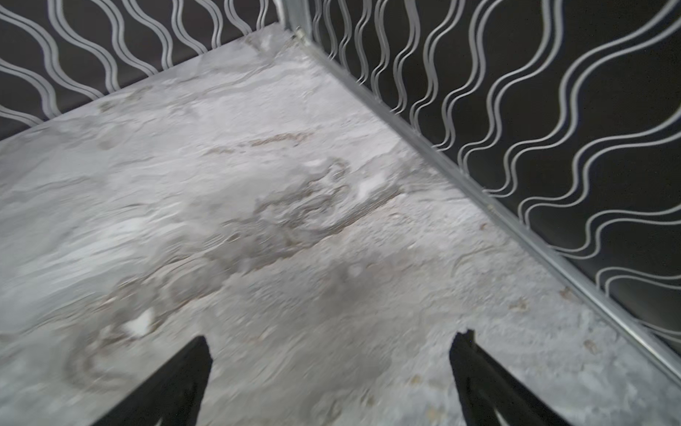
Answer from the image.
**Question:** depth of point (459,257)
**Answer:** Roughly 214 millimetres.

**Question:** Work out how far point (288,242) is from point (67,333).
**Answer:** Roughly 186 millimetres.

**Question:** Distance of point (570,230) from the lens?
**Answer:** Roughly 227 millimetres.

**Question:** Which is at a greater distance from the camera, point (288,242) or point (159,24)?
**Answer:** Point (159,24).

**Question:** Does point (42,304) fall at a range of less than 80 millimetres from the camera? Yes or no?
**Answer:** No.

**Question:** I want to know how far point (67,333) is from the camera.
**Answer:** Roughly 189 millimetres.

